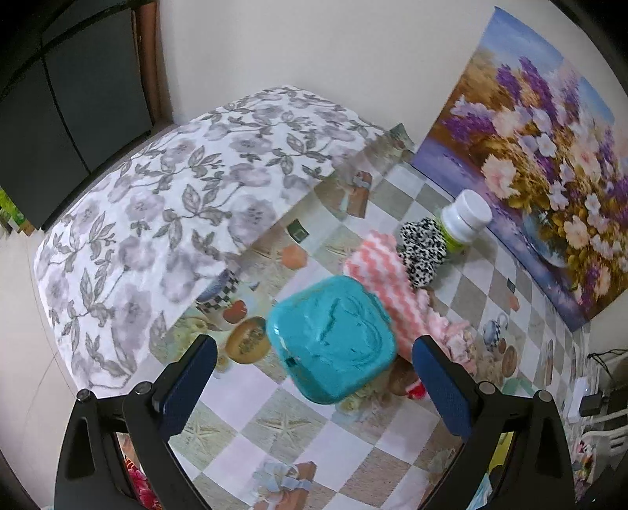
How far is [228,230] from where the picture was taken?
0.278 meters

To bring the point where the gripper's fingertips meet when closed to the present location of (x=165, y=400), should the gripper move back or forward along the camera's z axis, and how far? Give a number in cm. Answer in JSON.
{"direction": "back", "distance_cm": 7.0}

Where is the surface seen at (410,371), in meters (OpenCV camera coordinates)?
(0.111, 0.116, 0.240)

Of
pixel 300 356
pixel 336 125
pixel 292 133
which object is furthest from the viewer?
pixel 336 125

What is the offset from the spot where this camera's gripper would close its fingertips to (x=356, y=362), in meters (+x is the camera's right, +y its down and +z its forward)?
(0.029, 0.028, 0.021)

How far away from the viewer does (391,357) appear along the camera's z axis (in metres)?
0.159

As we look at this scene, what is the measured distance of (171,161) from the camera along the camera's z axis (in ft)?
1.029

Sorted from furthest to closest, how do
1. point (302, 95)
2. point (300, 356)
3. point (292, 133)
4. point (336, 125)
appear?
point (302, 95) → point (336, 125) → point (292, 133) → point (300, 356)

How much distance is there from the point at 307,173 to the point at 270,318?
0.832 ft

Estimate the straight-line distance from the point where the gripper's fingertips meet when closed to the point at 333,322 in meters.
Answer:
0.034

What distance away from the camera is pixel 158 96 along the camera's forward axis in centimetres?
86.5

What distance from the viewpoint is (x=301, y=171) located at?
0.340 m

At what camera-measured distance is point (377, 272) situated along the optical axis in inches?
9.45

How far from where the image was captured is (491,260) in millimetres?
334

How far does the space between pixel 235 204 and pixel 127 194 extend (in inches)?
7.36

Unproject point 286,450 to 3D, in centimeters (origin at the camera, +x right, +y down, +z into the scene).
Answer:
(-2.6, 17.8, 18.6)

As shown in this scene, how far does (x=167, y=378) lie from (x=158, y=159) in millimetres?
390

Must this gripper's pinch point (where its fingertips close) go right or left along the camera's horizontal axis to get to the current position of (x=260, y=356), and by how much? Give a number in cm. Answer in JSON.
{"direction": "left", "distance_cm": 5.1}

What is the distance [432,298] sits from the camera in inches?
11.19

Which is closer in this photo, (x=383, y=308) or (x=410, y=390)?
(x=383, y=308)

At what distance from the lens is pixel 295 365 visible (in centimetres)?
14.8

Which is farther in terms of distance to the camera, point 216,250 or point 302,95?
point 302,95

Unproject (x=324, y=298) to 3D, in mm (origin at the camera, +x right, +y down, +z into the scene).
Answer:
(8, 20, 169)

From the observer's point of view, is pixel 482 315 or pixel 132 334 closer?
pixel 132 334

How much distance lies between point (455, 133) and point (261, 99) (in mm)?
406

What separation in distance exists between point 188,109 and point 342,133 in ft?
2.885

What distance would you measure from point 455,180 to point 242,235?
372 mm
